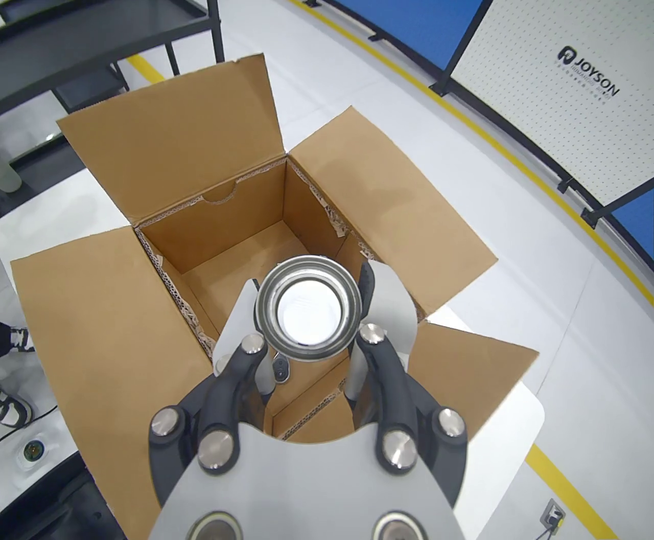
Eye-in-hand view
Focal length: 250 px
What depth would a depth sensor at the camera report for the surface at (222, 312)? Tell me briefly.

The camera depth at the surface at (222, 312) is 42cm.

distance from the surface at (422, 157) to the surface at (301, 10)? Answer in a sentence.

Taking depth into account, the surface at (422, 157) and the surface at (301, 10) are 195cm apart.

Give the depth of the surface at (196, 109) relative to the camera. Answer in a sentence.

Seen from the camera, the surface at (196, 109) lies at a depth of 27cm.

